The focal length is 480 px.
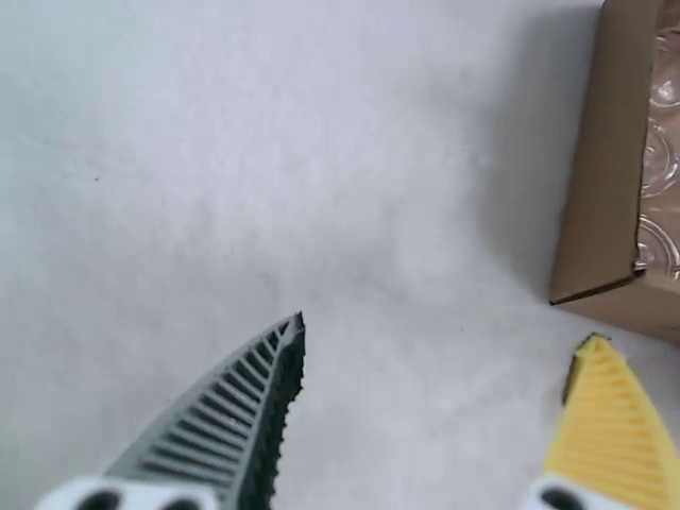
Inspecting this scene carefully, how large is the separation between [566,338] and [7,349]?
0.675 ft

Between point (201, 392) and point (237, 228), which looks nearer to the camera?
point (201, 392)

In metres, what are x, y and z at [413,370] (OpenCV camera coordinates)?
(0.027, 0.041, 0.175)

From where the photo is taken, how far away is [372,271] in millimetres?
186

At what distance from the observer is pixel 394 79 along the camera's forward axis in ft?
0.70

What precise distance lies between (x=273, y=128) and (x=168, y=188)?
1.97 inches

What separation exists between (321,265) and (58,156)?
0.12 meters

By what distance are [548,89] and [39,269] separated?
22.3 cm

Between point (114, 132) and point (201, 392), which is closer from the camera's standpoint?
point (201, 392)

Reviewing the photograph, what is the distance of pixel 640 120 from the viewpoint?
0.15 metres

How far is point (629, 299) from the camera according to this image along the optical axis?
5.71 inches

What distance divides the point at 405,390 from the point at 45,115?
0.18 metres

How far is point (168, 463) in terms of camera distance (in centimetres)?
8.1

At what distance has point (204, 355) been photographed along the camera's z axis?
0.576 ft

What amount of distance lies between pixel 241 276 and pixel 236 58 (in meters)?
0.10

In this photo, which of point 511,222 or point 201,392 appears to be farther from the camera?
point 511,222

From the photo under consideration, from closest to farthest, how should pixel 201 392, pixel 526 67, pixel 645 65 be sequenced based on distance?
1. pixel 201 392
2. pixel 645 65
3. pixel 526 67

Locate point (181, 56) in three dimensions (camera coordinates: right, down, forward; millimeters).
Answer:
(-70, -89, 212)

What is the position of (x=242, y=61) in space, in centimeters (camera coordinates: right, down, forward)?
(-4.3, -8.7, 21.2)

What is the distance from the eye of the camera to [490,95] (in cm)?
21.1

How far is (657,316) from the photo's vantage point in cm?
15.3

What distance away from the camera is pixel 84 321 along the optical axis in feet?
0.58

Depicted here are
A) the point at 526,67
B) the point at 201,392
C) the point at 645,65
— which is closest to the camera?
the point at 201,392
